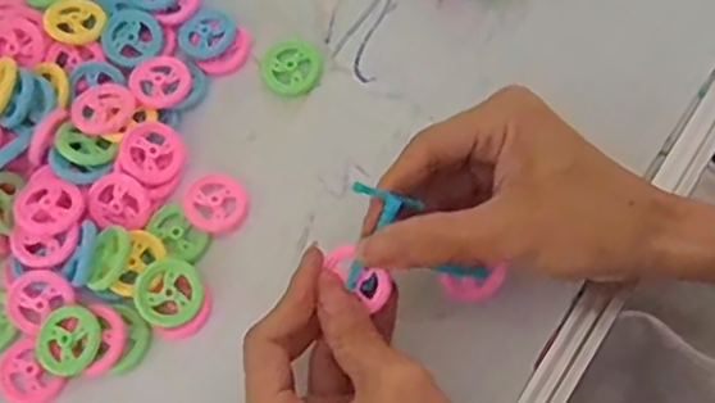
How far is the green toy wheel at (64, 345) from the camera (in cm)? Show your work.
Edges: (68, 304), (68, 377)
Physical size ≈ 3.2 cm
Apparent size = 377 - 304 = 73 px
Focal length ≈ 740 px
Distance = focal length · physical size / apparent size = 740 · 3.2 / 73 = 32.4 cm
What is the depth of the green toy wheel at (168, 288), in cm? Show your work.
Edges: (133, 292), (204, 292)
Physical size ≈ 3.2 cm
Apparent size = 204 - 133 = 71 px
Distance = focal length · physical size / apparent size = 740 · 3.2 / 71 = 33.4 cm
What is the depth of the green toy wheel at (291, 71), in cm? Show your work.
Edges: (260, 67), (322, 67)
Physical size ≈ 3.1 cm
Apparent size = 322 - 260 = 62 px
Distance = focal length · physical size / apparent size = 740 · 3.1 / 62 = 37.0 cm
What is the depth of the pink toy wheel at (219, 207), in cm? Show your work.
Edges: (181, 203), (248, 203)
Physical size ≈ 3.2 cm
Apparent size = 248 - 181 = 67 px
Distance = focal length · physical size / apparent size = 740 · 3.2 / 67 = 35.3 cm
